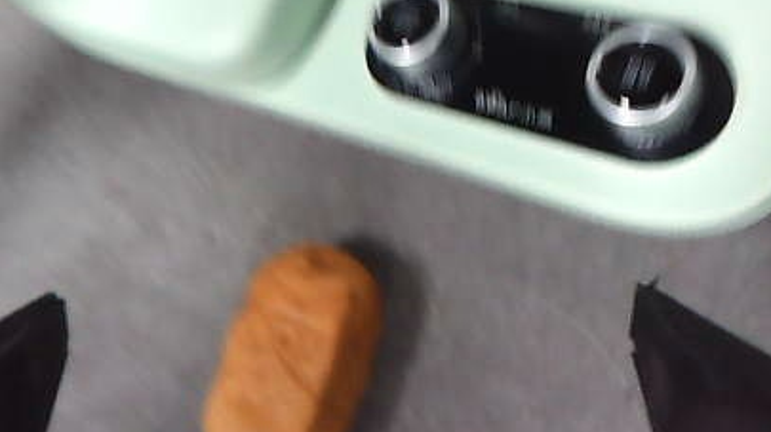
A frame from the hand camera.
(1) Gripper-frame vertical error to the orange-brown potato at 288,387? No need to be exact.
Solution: 0.13 m down.
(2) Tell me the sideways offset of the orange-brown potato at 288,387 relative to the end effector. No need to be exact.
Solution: 0.02 m left.
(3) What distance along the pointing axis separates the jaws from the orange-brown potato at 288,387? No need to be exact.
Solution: Approx. 0.15 m.
